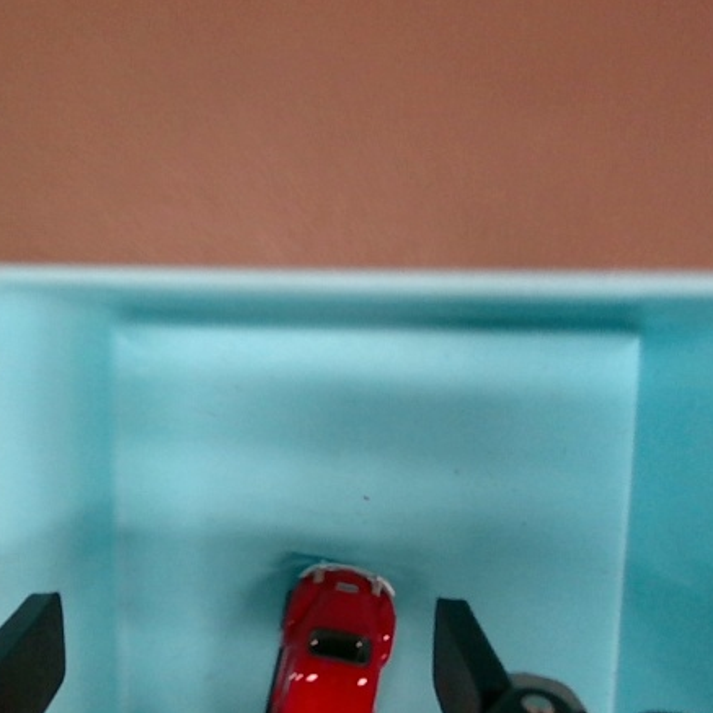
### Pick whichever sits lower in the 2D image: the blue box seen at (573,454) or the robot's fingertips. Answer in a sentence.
The robot's fingertips are lower in the 2D image.

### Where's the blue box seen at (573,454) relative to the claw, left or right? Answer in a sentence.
Aligning the TCP with the blue box seen at (573,454) requires a shift to the right.

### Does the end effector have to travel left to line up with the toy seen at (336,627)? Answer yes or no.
no

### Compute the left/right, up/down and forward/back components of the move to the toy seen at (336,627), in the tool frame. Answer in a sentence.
In the end effector's own frame, reaching the toy seen at (336,627) takes a move of 2.6 cm right, 3.6 cm down and 6.1 cm forward.

